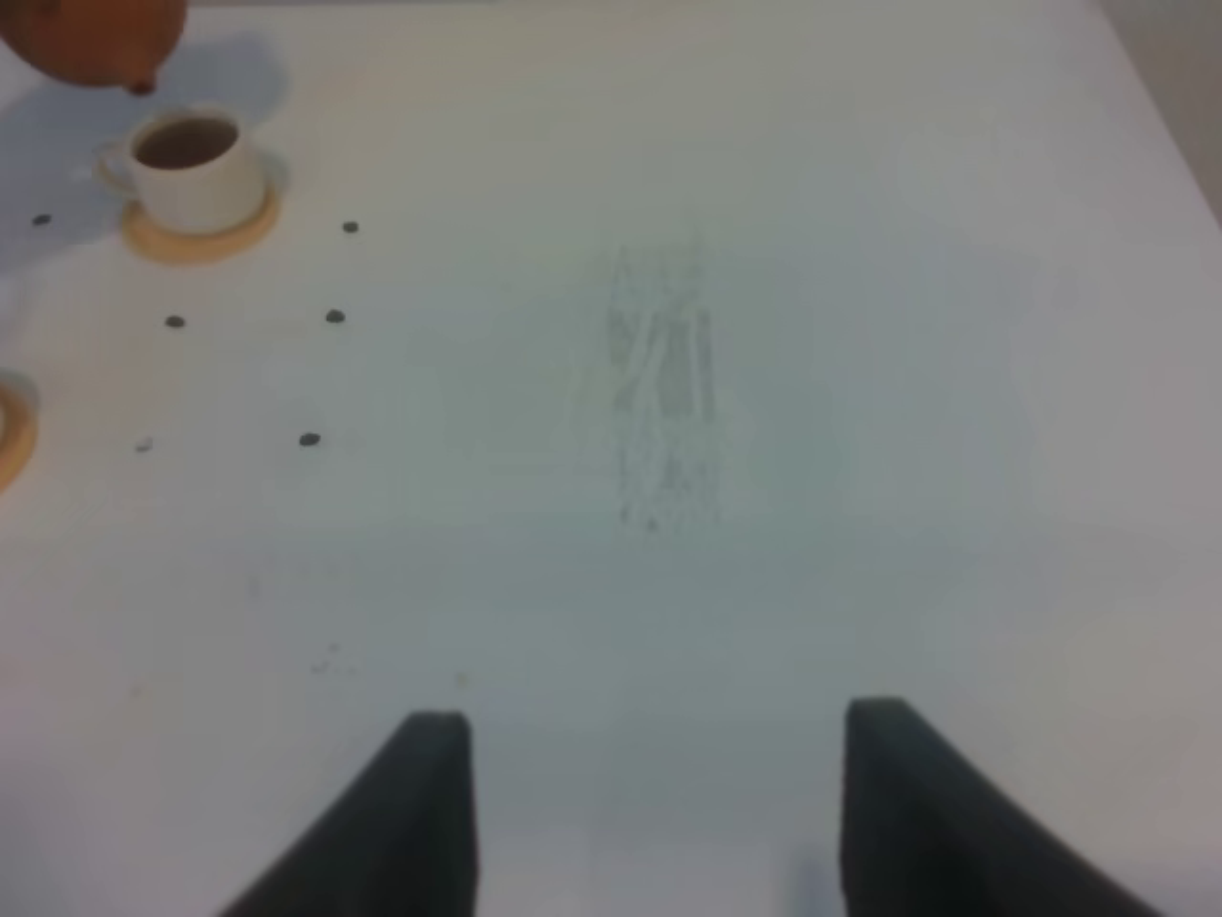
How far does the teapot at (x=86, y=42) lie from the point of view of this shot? 44.8 cm.
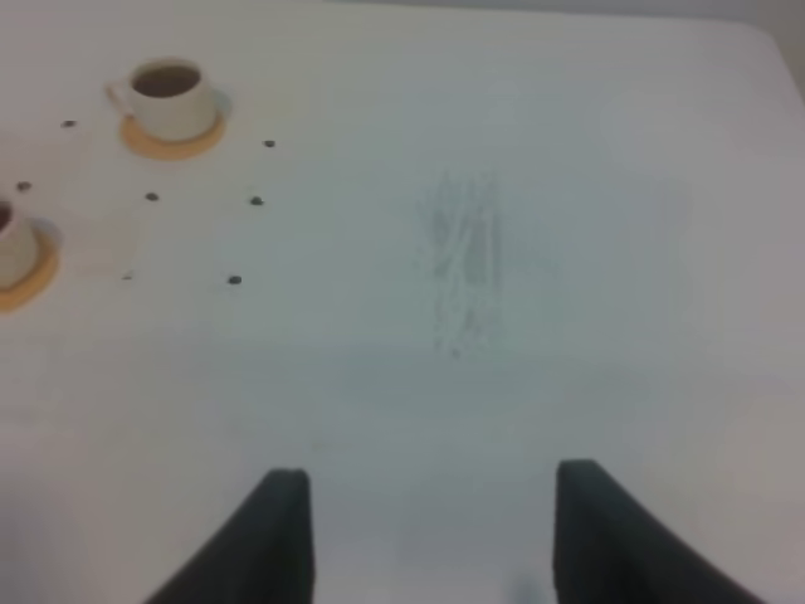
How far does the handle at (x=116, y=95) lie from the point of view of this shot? 54.9 cm.
